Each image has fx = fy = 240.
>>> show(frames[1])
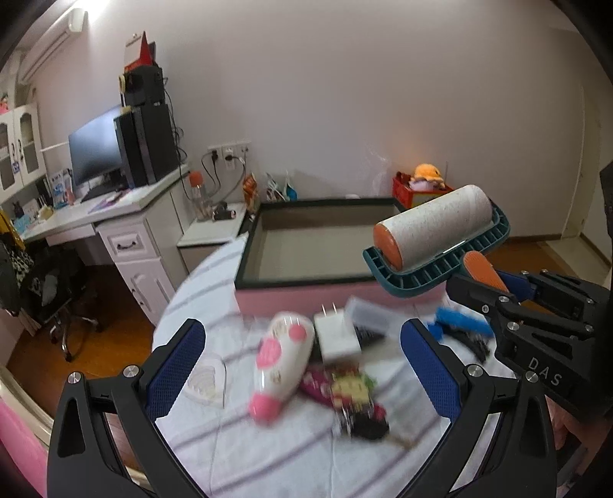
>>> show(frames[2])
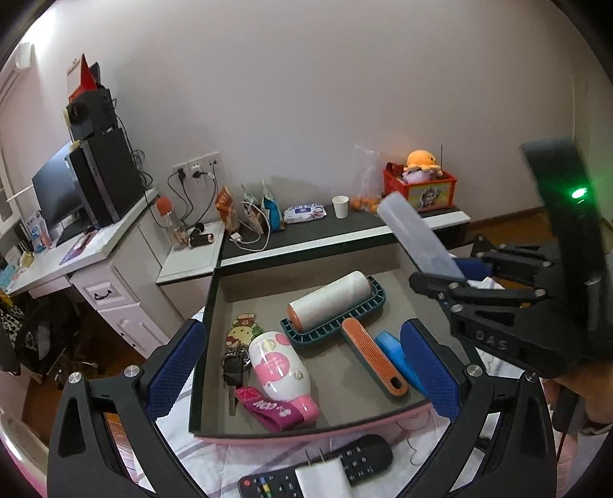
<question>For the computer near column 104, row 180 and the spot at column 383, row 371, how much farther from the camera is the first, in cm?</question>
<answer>~42.3 centimeters.</answer>
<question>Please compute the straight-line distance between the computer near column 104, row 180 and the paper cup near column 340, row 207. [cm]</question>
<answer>~100.2 centimeters.</answer>
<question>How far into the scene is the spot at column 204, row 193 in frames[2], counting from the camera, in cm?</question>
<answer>~104.3 centimeters.</answer>
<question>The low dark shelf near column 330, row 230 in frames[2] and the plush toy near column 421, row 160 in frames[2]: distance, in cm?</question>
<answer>~54.3 centimeters.</answer>
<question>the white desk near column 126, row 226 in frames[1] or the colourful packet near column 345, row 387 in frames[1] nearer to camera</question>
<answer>The colourful packet.</answer>
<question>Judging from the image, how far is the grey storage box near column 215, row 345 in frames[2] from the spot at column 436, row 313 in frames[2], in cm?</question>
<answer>~26.4 centimeters.</answer>
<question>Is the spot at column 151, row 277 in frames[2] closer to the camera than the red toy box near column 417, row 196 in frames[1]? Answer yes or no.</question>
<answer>Yes.</answer>
